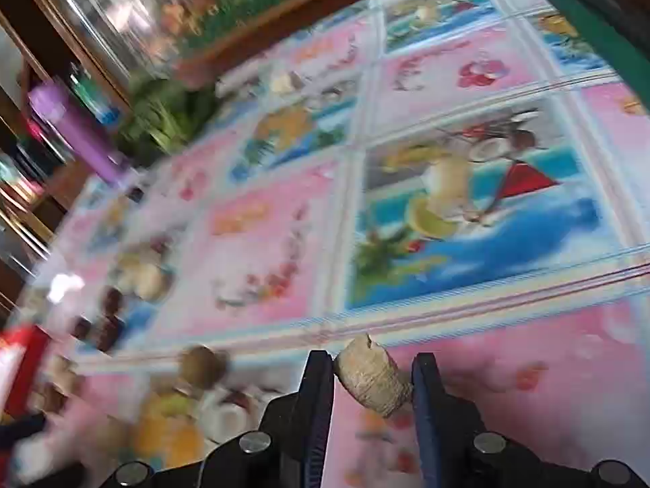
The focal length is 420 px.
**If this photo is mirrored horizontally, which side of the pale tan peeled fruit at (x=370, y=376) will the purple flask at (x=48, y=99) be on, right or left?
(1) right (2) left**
1

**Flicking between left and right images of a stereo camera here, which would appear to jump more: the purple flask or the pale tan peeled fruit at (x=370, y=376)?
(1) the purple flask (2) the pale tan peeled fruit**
2

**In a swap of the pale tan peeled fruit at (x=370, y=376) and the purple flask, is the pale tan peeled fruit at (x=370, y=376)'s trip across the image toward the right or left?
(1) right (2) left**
2

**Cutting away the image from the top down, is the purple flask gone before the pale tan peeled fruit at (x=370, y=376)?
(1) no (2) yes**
2

